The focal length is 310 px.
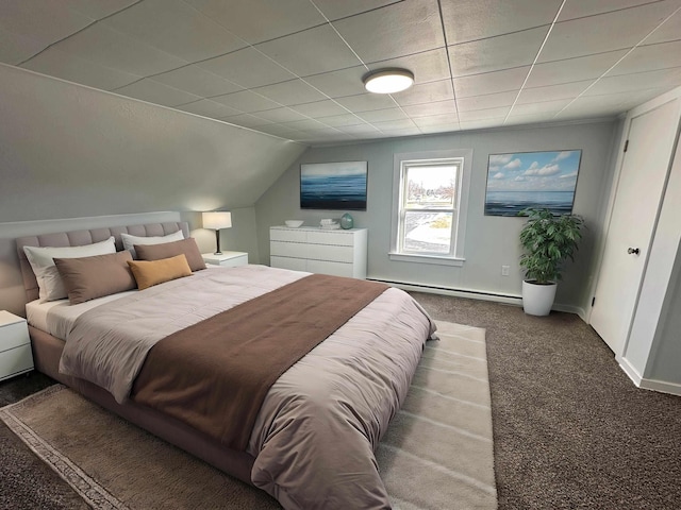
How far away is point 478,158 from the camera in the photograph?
379 cm

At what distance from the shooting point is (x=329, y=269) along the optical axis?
176 inches

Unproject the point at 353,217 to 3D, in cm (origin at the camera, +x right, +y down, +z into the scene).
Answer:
(20, -58, 467)

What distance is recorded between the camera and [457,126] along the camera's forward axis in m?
3.54

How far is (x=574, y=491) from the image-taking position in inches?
56.4

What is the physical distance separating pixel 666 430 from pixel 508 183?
2.67m

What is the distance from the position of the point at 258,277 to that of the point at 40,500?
1.90m

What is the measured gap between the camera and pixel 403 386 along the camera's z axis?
1.79 meters

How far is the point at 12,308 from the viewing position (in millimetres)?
2510

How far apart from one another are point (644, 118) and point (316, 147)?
12.0ft

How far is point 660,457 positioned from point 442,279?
2.75 meters

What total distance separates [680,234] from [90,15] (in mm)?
3499

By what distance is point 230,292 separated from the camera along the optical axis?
2.54 metres

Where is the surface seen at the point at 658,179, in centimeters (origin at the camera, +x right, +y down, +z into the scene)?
(242, -58, 234)

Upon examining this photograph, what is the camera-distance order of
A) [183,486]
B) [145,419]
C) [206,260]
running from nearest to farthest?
1. [183,486]
2. [145,419]
3. [206,260]

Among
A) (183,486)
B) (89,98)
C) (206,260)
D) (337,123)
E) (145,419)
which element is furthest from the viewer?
(206,260)

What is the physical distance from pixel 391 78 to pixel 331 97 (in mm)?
645

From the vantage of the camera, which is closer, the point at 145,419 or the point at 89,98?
the point at 145,419

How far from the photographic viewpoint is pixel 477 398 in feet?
6.84

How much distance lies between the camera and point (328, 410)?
4.16 feet

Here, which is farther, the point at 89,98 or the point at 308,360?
the point at 89,98

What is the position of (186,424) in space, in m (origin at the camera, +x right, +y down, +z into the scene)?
(-0.78, 0.86, 1.54)

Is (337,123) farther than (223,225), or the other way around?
(223,225)
